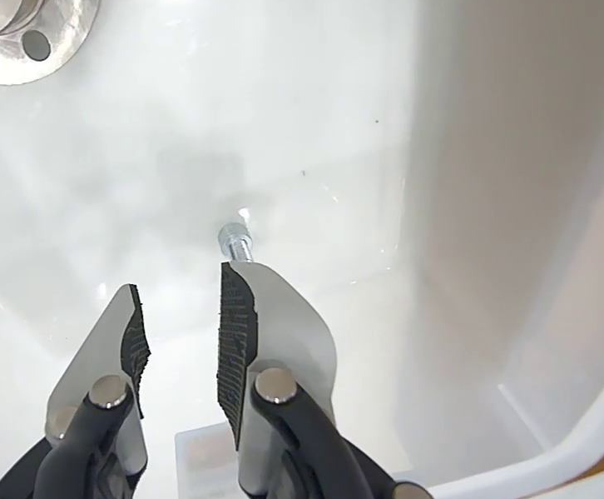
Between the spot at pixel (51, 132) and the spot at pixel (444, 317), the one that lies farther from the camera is the spot at pixel (444, 317).
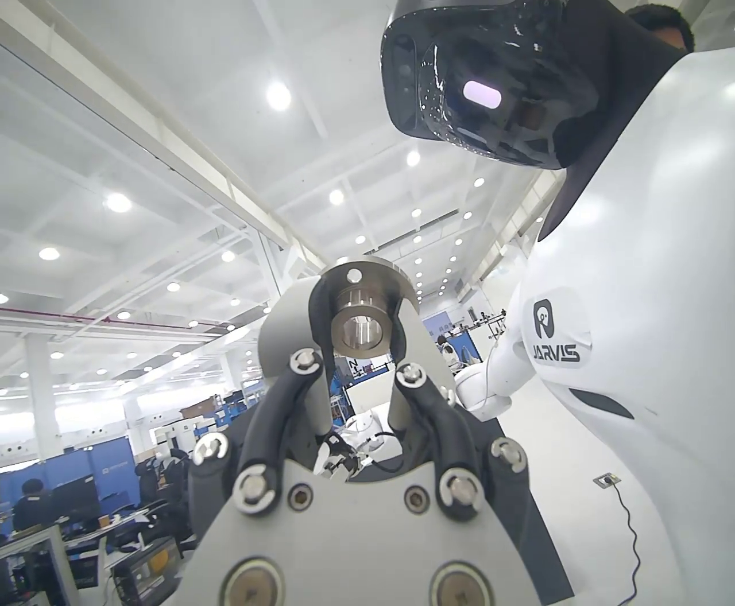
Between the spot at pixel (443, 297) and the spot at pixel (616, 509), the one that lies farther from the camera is the spot at pixel (443, 297).
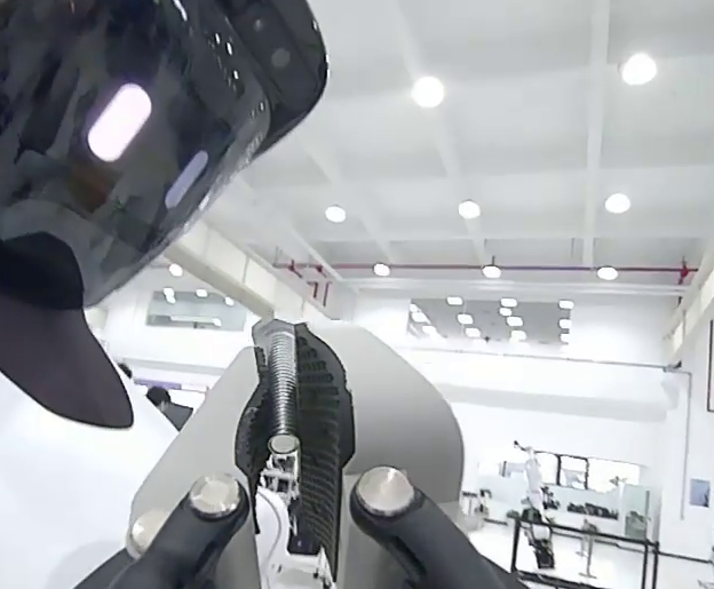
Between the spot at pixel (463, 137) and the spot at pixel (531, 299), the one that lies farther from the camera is the spot at pixel (531, 299).
